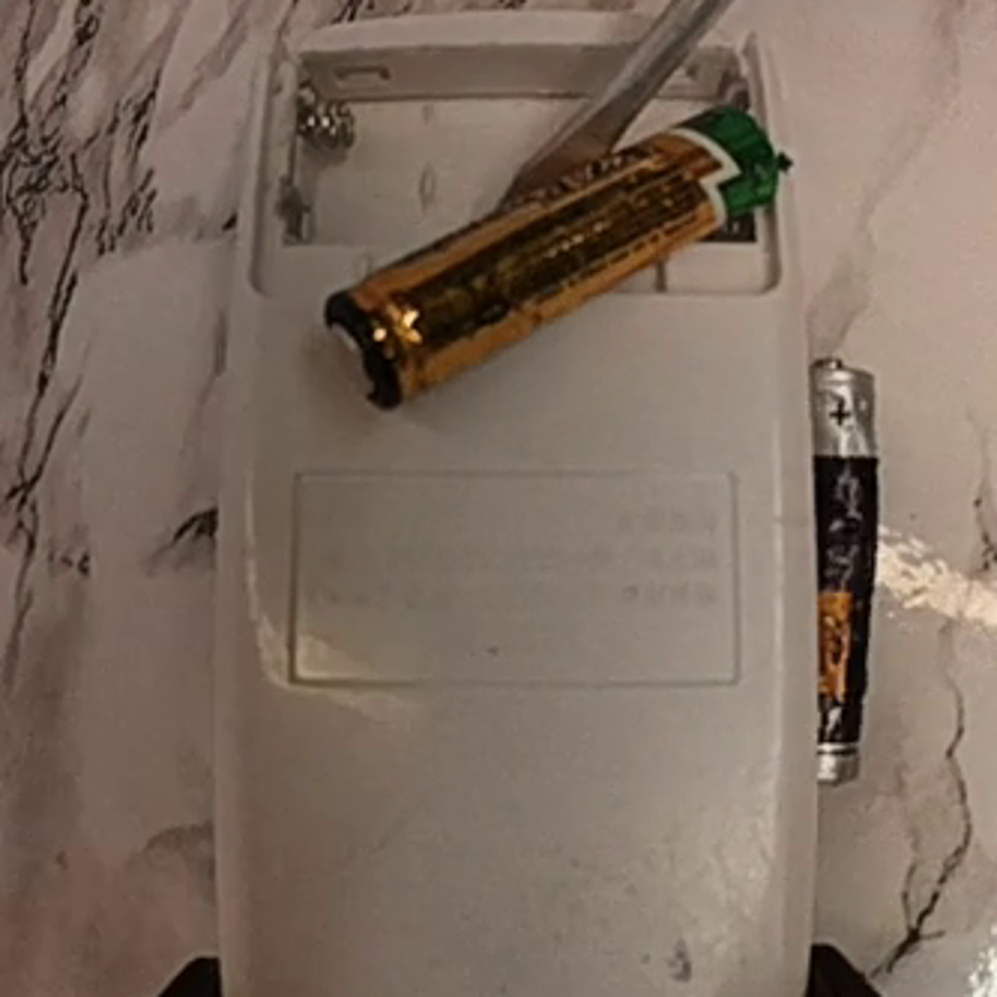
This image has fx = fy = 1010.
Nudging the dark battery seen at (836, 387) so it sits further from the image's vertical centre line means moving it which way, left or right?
right
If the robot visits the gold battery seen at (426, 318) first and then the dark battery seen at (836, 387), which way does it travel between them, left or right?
right
